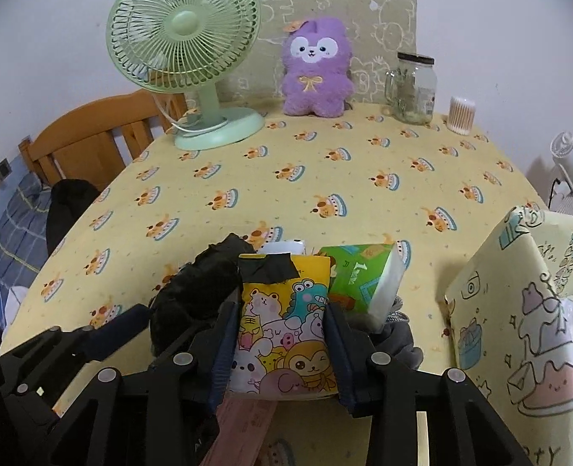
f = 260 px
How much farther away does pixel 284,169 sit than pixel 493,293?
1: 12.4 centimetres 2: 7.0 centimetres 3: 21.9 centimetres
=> 3
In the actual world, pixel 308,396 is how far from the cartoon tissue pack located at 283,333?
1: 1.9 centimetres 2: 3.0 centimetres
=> 2
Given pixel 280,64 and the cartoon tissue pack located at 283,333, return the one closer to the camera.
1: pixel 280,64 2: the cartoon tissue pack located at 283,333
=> 2
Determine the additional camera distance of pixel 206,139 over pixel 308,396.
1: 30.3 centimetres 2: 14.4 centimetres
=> 1
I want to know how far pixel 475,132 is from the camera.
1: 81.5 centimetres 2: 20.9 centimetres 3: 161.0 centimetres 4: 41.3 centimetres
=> 4
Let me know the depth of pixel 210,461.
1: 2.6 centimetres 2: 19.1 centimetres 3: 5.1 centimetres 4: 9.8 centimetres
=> 4
